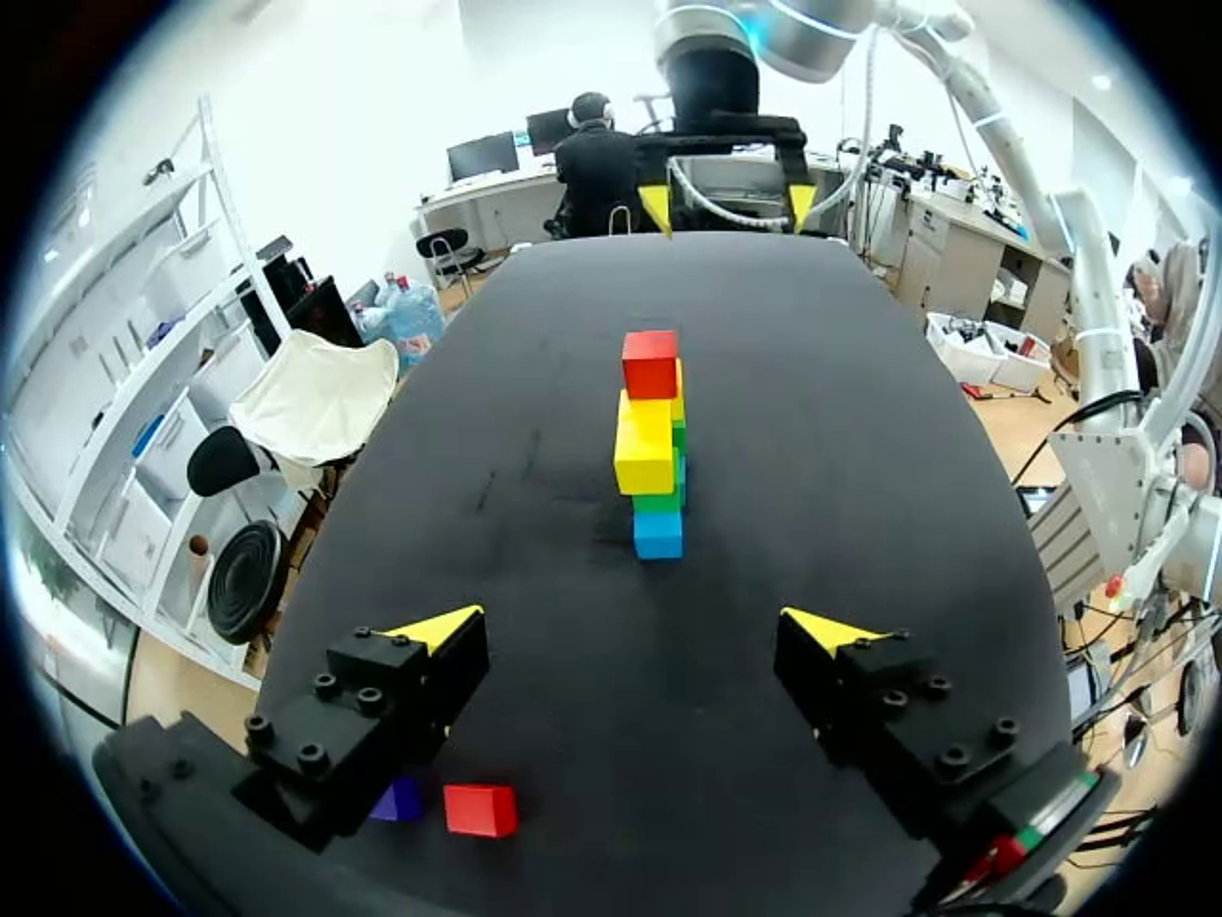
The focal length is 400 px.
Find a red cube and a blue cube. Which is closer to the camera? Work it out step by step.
Red cube: pixel (652, 352), depth ≈ 22.5 cm
Blue cube: pixel (655, 530), depth ≈ 25.1 cm
Compare the depths: 22.5 < 25.1
Closer to the camera: red cube
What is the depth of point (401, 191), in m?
1.959
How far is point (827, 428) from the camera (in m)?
0.331
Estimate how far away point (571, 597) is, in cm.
25.9
